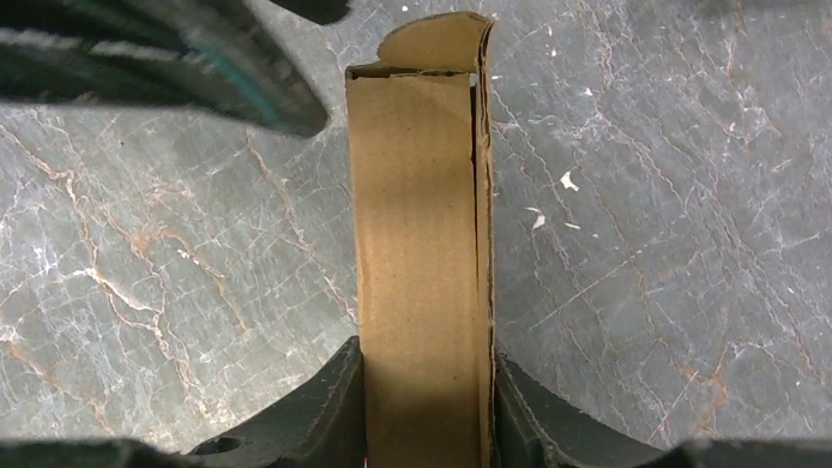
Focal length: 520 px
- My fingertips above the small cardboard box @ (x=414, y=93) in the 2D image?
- No.
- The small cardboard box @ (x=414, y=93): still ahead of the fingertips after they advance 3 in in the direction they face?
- No.
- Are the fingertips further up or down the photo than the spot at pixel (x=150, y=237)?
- The fingertips are further down in the photo.
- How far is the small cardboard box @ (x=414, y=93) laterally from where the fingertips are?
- Maybe 0.1 in left.
